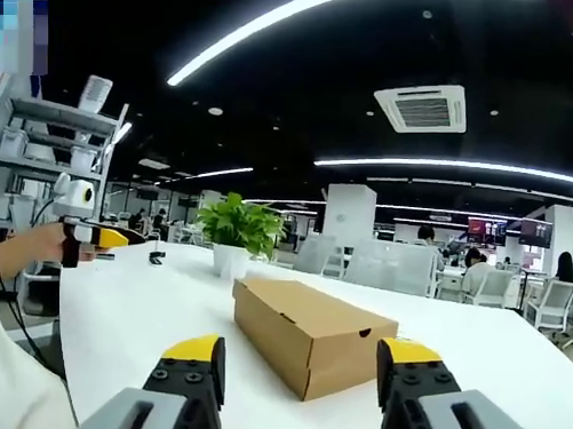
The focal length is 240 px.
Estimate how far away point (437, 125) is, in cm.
228.4
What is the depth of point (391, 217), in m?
5.36
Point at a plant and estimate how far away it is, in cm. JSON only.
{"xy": [233, 222], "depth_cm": 87.8}
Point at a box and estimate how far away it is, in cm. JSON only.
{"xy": [315, 339], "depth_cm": 23.9}
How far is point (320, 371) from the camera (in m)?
0.25
